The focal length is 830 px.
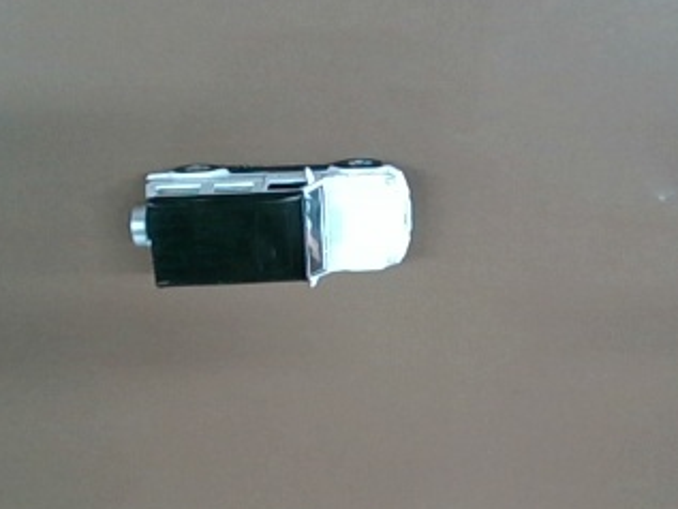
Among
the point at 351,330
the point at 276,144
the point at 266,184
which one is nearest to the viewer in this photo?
the point at 266,184

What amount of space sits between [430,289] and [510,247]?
0.05 m

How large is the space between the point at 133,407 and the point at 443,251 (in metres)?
0.19

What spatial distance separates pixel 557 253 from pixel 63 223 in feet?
0.84

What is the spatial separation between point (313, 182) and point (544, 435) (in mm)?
203

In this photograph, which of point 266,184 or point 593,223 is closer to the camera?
point 266,184

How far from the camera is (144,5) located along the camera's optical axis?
1.306 feet

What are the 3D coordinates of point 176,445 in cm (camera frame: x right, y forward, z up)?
(-9.1, 46.3, -10.8)

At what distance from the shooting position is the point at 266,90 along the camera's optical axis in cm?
41.1

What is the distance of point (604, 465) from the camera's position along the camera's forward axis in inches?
18.53

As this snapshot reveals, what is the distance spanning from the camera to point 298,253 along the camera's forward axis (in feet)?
1.26

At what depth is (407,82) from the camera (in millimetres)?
410

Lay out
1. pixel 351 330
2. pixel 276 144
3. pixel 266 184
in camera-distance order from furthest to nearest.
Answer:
pixel 351 330, pixel 276 144, pixel 266 184

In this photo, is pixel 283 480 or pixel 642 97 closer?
pixel 642 97

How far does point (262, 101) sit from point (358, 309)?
11.8 centimetres

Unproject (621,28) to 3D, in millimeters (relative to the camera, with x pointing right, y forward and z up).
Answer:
(137, 403, 109)

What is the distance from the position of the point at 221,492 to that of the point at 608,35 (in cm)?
32.1

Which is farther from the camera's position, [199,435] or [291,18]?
[199,435]

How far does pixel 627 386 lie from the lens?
0.46 m

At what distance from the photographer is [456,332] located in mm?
447

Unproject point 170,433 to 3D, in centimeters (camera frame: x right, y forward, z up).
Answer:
(-9.4, 46.0, -10.0)

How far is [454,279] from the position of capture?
0.44 m

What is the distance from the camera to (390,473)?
470 millimetres
